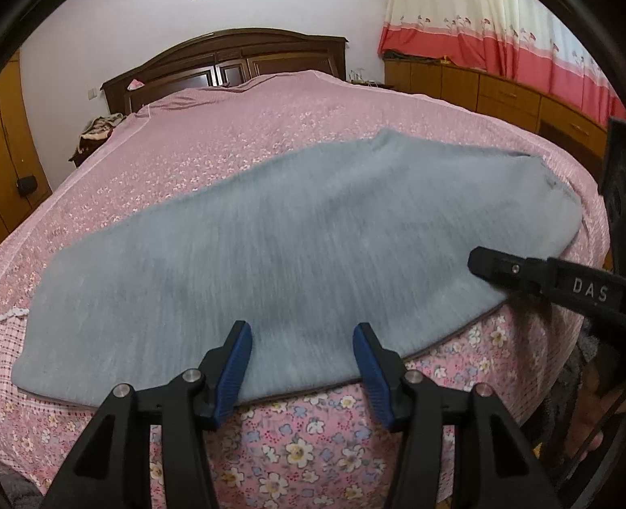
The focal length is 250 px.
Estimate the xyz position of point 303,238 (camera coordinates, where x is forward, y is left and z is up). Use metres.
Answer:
(0.141, 0.005, 0.009)

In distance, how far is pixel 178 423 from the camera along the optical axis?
4.7 centimetres

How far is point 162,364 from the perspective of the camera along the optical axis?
0.311ft

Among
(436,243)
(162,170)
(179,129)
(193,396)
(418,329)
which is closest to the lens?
(193,396)

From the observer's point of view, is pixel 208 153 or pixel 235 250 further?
pixel 208 153

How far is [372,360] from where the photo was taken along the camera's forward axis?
0.084 metres

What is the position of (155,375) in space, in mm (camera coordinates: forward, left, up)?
(90, 75, -57)

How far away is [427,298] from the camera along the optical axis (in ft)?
0.394

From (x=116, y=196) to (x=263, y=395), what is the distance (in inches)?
11.16

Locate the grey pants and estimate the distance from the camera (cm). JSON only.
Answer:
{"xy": [294, 248], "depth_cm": 13.7}

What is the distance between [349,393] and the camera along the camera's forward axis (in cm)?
9.3

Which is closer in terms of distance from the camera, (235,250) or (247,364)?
(247,364)

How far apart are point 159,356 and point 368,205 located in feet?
0.508

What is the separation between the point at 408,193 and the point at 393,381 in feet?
0.467

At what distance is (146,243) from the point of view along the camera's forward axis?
0.145 meters

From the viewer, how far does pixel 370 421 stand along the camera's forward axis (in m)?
0.082

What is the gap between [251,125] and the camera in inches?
14.82

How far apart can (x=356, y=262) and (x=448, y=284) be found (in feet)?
0.184
